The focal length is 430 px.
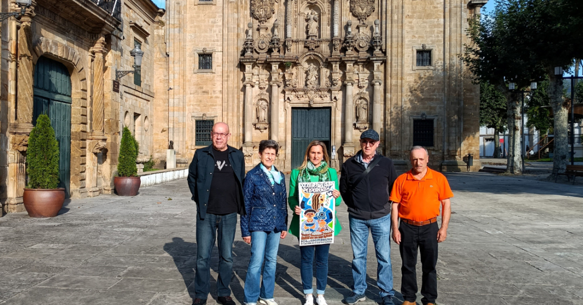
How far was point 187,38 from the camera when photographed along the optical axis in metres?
24.5

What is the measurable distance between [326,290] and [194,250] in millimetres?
2612

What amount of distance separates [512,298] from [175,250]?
4570mm

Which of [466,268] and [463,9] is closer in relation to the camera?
[466,268]

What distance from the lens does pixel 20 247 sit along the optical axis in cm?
649

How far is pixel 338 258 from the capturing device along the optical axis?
6.29 metres

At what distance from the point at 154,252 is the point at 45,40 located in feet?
24.5

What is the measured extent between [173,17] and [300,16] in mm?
7165

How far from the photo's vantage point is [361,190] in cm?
457

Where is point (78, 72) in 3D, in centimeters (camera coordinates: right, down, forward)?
(-621, -232, 1267)

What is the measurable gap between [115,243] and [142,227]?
1352 mm

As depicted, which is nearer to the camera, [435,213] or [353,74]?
[435,213]

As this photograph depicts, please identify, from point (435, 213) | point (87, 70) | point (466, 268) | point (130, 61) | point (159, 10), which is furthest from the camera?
point (159, 10)

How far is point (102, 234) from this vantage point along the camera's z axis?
766cm

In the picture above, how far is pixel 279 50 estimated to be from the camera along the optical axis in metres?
23.7

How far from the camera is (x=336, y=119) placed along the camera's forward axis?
23.8m

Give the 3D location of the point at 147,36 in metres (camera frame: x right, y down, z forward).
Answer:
(-7.03, -5.65, 21.16)

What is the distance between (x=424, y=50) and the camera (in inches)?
926

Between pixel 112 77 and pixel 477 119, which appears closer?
pixel 112 77

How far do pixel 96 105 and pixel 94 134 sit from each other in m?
0.91

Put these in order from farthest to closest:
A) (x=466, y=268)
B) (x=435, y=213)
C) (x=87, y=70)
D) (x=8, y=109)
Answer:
(x=87, y=70)
(x=8, y=109)
(x=466, y=268)
(x=435, y=213)

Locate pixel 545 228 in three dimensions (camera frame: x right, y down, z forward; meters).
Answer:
(4.98, 1.50, 8.52)

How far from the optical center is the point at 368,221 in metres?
4.58
